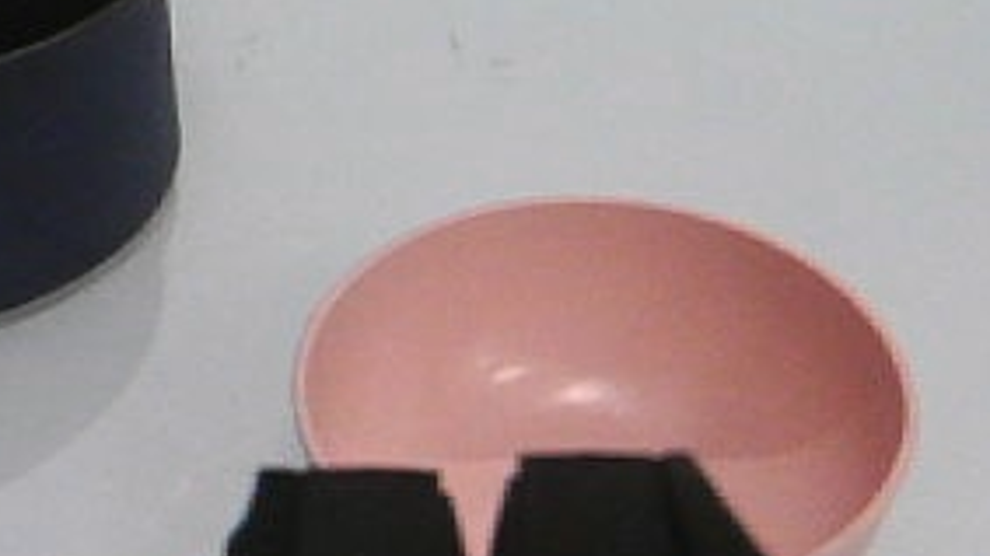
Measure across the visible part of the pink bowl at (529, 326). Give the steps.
Physical size ≈ 13.3 cm
Edge pixels: (300, 366), (910, 416)
Size in the image = sqrt((910 - 300)^2 + (416 - 366)^2) = 612 px
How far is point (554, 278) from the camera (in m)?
0.44
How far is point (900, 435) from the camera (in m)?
0.36
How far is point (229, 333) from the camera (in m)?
0.48
